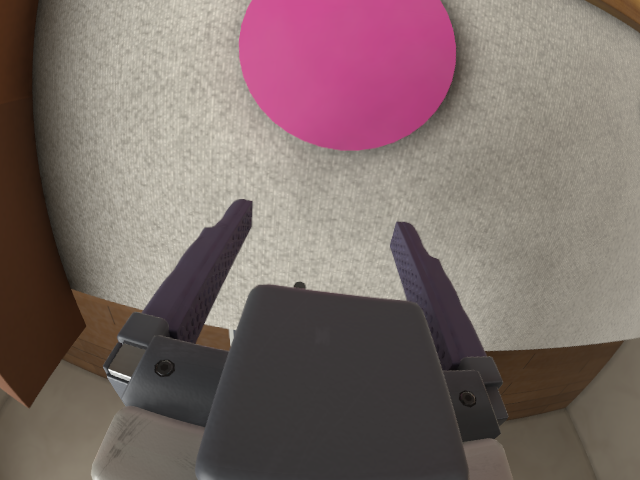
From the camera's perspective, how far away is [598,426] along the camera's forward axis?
133.7 centimetres

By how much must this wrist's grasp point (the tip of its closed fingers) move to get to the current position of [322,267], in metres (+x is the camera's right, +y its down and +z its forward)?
(0.000, 0.031, 0.062)

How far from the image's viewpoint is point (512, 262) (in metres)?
0.22

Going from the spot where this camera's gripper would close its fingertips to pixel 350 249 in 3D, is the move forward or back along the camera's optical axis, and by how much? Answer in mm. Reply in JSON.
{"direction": "forward", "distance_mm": 54}

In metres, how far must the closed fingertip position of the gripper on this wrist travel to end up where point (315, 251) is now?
0.06

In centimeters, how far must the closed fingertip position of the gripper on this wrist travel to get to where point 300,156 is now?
5.2

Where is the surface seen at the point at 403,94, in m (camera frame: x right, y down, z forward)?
(0.047, -0.082, 0.150)

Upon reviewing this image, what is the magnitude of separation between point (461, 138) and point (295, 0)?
136 mm

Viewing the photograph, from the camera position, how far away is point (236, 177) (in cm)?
19.8

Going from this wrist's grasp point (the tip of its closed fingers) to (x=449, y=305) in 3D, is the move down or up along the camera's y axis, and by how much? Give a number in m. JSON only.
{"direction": "down", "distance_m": 0.034}

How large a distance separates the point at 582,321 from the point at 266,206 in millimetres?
391

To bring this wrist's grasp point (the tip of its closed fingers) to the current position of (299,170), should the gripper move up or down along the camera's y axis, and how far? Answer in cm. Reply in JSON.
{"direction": "up", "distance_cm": 3.7}

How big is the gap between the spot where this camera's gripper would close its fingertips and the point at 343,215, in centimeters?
4.4

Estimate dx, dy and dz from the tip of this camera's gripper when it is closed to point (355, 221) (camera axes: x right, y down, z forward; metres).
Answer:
(0.023, -0.004, 0.043)

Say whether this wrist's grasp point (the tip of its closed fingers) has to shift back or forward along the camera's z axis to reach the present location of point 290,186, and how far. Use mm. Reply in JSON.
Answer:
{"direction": "forward", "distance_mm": 32}

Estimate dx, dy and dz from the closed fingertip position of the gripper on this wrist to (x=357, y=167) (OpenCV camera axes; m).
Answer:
(0.023, -0.039, 0.024)

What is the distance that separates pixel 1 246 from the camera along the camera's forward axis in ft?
0.51

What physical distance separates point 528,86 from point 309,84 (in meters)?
0.15

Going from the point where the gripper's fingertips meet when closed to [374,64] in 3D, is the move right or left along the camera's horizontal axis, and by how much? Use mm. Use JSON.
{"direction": "right", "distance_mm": 28}

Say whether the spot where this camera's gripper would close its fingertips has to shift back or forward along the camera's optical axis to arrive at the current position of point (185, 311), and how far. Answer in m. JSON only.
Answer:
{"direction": "back", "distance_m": 0.085}
